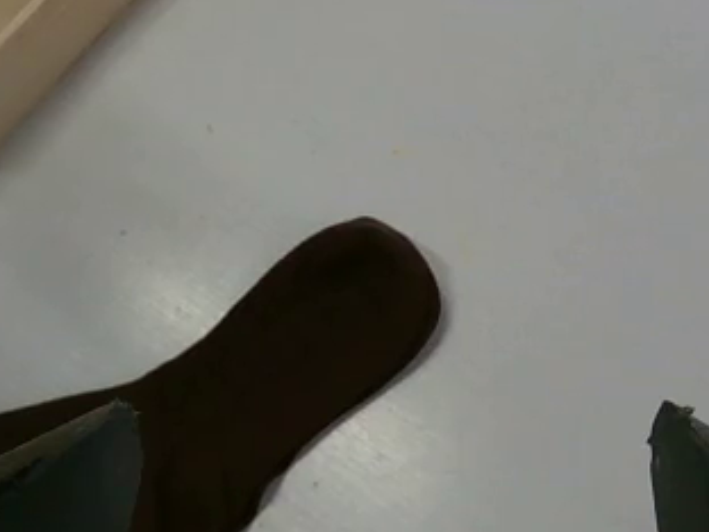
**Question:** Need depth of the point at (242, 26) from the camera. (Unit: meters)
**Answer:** 0.538

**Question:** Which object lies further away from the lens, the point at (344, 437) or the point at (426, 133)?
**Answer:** point at (426, 133)

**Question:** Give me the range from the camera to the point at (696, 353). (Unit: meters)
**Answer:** 0.406

